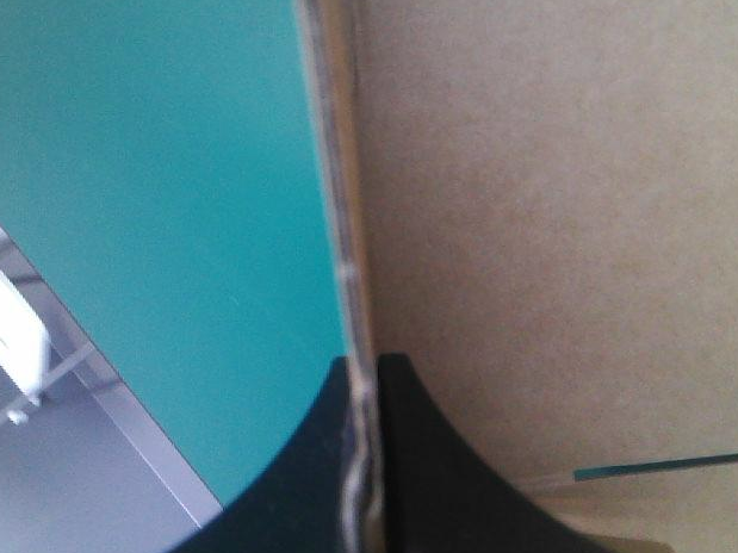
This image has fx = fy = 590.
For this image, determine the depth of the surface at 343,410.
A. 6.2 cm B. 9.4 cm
B
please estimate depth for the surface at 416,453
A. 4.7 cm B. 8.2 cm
B
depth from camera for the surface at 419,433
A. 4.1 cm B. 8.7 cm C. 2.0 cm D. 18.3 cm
B
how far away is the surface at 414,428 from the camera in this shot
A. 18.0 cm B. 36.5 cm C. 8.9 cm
C
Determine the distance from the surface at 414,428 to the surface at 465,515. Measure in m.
0.022 m
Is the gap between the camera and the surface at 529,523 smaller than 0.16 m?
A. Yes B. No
A
